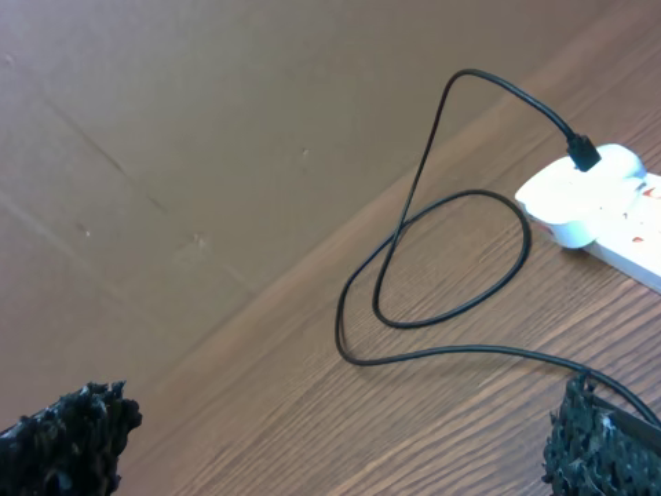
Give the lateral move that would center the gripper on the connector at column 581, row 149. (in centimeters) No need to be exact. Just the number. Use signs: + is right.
15
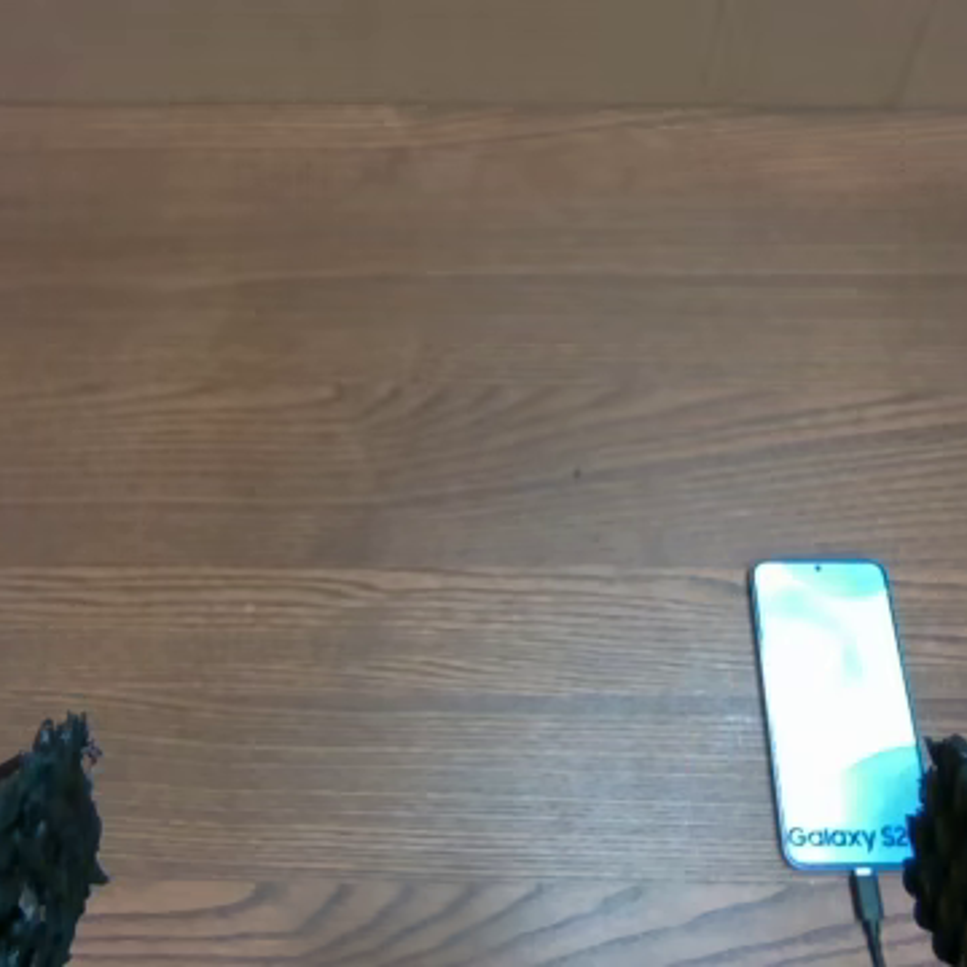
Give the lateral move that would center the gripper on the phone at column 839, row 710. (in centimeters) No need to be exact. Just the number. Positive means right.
17
